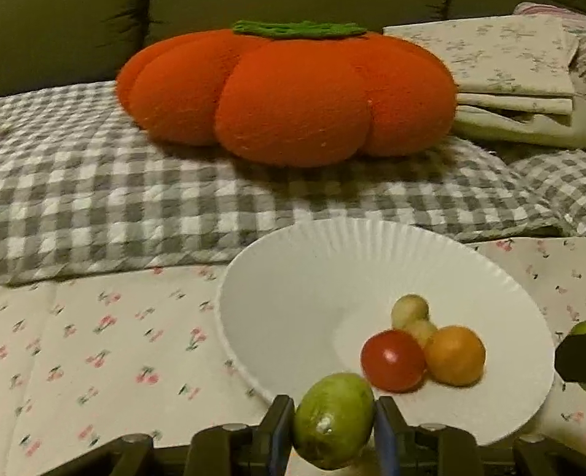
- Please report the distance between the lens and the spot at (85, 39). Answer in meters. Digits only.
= 0.720
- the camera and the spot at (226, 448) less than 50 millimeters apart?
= No.
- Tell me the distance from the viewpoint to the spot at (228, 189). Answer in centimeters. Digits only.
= 37.5
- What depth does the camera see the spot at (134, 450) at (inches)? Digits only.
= 3.4
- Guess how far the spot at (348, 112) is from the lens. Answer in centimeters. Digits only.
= 35.7
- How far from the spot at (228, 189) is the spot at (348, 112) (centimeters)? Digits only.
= 11.5
